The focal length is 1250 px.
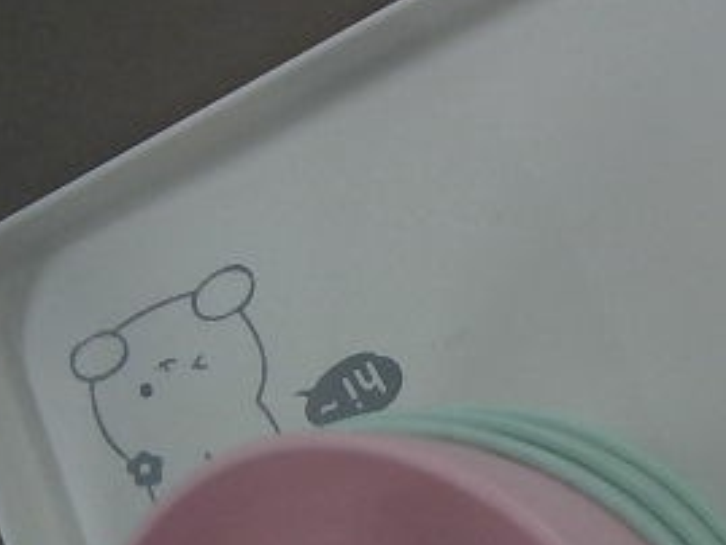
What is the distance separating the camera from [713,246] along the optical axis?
0.921 feet

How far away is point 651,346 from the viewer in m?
0.29

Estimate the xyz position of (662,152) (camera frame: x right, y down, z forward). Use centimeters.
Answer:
(7.0, -2.8, 28.7)

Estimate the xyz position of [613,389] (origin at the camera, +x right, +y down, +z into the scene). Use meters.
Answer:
(0.059, 0.028, 0.289)

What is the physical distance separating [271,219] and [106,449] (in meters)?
0.08

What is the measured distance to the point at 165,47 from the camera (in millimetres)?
349

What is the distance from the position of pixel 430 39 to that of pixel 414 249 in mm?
53

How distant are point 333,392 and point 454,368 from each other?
34 millimetres

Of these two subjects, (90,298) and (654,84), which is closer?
(654,84)

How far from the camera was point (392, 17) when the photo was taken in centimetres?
31.3

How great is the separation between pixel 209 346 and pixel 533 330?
0.293ft

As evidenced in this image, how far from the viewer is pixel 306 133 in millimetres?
328

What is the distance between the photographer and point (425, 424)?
1.012 ft

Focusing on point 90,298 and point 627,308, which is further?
point 90,298

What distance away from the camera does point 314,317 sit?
325mm

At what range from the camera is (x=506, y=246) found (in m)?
0.30

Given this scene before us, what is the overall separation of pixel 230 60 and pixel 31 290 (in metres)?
0.09

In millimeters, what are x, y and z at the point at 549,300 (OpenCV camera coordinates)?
(45, 7, 298)

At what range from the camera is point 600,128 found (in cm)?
29.4

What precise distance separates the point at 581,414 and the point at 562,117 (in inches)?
2.82
